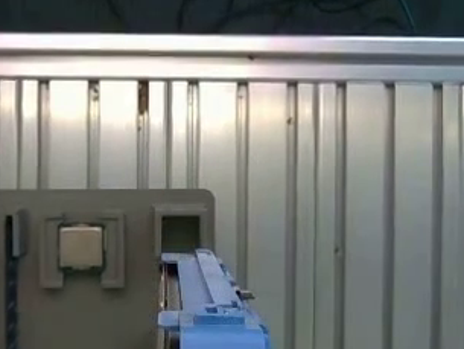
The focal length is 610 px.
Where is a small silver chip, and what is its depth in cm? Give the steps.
Position in the image: (84, 246)
Edges: (58, 247), (104, 247)
Size in pixels = 104 - 58 = 46 px
True size: about 3.5 cm
Depth = focal length * true size / size in pixels = 610 * 3.5 / 46 = 46.4 cm
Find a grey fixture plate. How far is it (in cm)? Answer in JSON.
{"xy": [38, 326], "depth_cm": 47.4}
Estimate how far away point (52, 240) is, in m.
0.466
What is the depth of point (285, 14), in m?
1.331
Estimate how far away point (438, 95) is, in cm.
49.4
